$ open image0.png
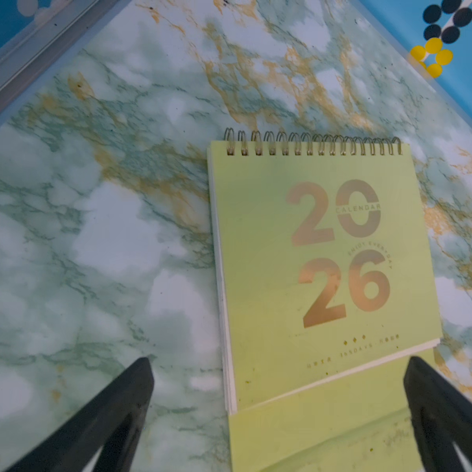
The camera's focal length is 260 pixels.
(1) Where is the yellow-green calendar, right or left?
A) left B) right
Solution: B
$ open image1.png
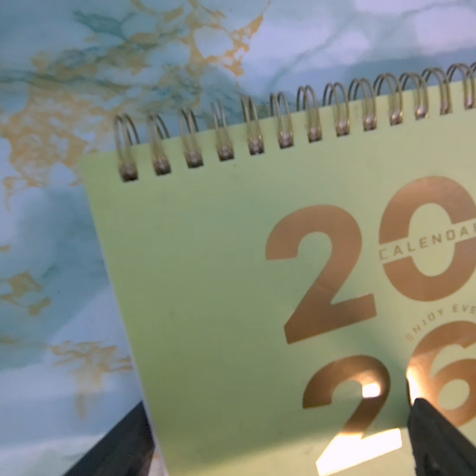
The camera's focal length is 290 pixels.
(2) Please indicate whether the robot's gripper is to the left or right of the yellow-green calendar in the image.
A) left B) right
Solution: A
